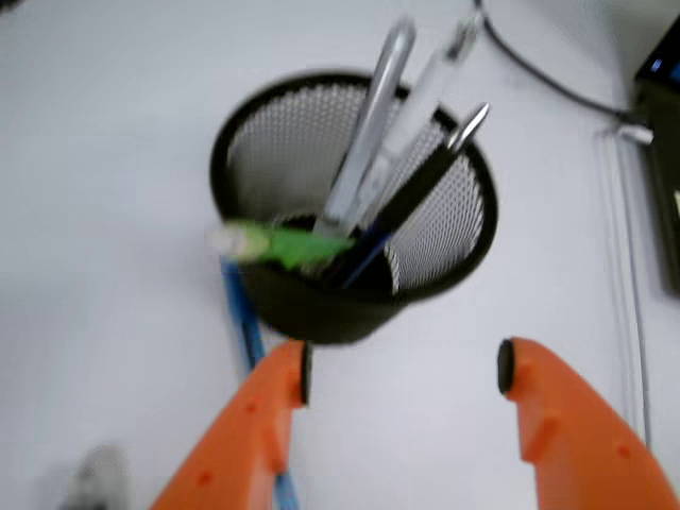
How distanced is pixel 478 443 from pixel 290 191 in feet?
0.527

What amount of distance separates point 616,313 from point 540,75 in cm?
21.3

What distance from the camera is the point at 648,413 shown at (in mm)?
212

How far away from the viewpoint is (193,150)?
0.220m

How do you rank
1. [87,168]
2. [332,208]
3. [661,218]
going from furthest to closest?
[661,218] → [87,168] → [332,208]

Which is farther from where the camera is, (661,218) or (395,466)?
(661,218)

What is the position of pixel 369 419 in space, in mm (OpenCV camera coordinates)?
(8, 78, 178)

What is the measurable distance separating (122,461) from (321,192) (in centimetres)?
15.2

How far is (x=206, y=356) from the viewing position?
0.174 meters

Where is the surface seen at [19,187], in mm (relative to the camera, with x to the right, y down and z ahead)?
(-175, -39, 188)

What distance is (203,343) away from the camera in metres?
0.176

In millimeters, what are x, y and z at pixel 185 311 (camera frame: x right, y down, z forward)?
(-83, 25, 180)

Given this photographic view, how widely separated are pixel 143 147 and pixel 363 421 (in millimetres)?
197

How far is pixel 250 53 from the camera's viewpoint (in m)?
0.264

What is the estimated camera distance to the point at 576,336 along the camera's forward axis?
0.223 meters

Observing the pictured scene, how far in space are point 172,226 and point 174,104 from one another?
89mm

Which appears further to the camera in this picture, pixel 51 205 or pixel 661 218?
pixel 661 218

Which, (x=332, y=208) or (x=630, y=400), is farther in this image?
(x=630, y=400)

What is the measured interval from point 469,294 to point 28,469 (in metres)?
0.225

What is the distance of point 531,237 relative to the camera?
24.9cm

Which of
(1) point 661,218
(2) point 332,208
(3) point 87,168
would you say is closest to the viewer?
(2) point 332,208

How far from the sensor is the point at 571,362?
0.707ft

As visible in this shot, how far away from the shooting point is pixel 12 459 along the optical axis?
14.2 cm
